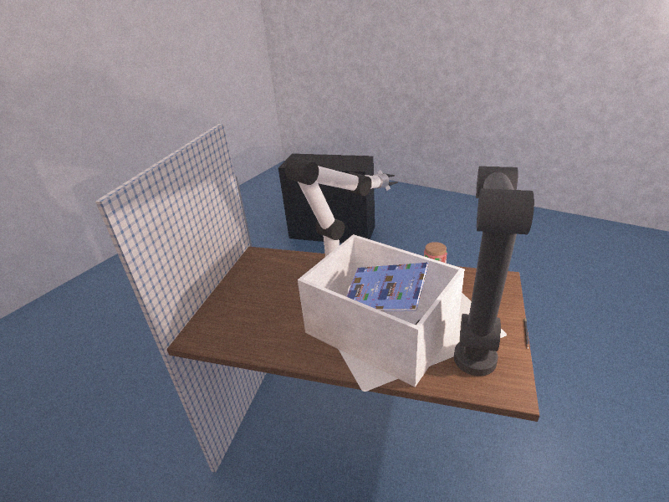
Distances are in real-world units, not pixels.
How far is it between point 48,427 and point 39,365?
491mm

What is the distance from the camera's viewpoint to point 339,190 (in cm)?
292.8

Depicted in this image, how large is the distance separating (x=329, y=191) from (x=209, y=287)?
60.88 inches

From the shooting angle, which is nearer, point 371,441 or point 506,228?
point 506,228

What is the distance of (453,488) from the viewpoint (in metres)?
1.63

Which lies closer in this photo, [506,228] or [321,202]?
[506,228]

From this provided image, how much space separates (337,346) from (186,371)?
578mm

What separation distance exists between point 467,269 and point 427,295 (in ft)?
1.04

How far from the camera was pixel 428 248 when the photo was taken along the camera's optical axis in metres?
1.49

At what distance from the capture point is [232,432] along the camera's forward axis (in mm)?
1873

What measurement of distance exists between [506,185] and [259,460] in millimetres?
1509

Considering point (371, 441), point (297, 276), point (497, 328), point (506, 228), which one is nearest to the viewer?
point (506, 228)

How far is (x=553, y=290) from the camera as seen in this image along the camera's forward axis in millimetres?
2554

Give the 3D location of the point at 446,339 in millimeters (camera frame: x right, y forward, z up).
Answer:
(352, 1308, -276)

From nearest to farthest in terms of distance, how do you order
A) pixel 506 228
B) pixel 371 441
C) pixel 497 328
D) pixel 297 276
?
pixel 506 228, pixel 497 328, pixel 297 276, pixel 371 441

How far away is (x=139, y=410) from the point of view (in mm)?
2045

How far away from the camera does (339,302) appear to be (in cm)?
119.2

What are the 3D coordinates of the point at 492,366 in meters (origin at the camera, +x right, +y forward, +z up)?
(0.445, 1.175, -0.325)

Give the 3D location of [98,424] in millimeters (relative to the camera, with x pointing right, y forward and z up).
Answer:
(-1126, 1994, -827)

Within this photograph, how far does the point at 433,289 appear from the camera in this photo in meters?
1.34

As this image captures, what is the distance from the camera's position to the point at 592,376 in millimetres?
2019

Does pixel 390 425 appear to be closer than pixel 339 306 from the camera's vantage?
No

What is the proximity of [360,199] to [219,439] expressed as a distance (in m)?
1.77
